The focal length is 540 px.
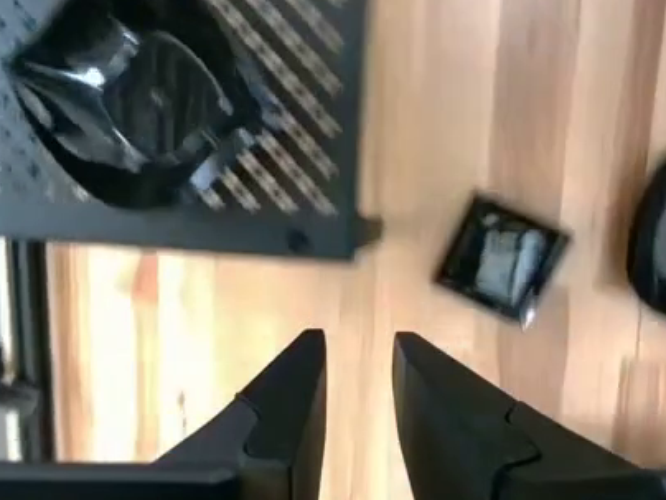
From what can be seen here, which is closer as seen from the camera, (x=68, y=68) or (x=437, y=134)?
(x=68, y=68)

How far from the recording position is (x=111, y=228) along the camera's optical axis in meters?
0.24

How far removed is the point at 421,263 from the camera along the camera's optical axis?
343 mm

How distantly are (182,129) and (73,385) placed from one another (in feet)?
0.97

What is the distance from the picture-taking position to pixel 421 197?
0.34m

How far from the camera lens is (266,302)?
1.204 ft

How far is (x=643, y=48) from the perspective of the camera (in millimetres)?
303

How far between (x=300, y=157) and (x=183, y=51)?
5.9 centimetres

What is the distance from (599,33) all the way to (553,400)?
0.719ft

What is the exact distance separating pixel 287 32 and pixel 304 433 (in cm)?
17.8

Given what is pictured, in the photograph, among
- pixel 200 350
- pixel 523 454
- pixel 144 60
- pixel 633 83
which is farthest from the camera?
pixel 200 350

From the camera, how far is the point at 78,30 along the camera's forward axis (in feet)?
0.66

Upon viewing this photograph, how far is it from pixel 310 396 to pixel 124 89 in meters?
0.17

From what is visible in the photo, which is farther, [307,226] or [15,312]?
[15,312]

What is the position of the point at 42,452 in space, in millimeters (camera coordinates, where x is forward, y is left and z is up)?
(411, 232, -162)

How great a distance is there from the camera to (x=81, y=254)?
39.2 centimetres

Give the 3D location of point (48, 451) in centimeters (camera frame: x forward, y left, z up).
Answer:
(41.5, 22.9, -16.2)

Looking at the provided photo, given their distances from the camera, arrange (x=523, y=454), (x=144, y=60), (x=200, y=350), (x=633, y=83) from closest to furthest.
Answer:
1. (x=523, y=454)
2. (x=144, y=60)
3. (x=633, y=83)
4. (x=200, y=350)

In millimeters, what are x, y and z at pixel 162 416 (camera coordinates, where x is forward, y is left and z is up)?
(396, 129, -126)

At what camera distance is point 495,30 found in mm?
318

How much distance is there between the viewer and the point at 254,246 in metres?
0.22

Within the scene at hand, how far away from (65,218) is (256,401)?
20.5cm

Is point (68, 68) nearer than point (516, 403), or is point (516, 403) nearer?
point (516, 403)
